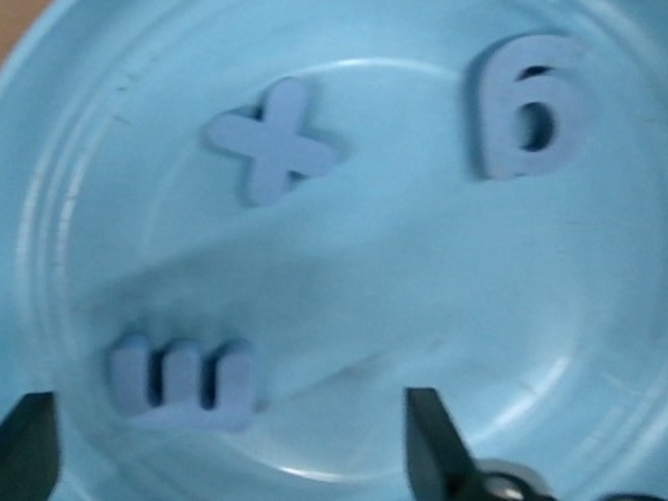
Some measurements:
Input: In which lateral direction, left or right, does the blue plate @ (38, 73) sit relative to the gripper?
Output: left
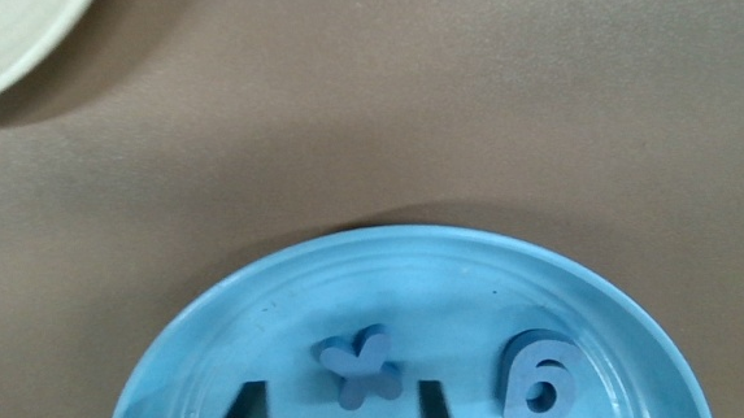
Input: In which lateral direction, left or right, does the blue plate @ (631, 338) sit relative to the gripper?
Output: right
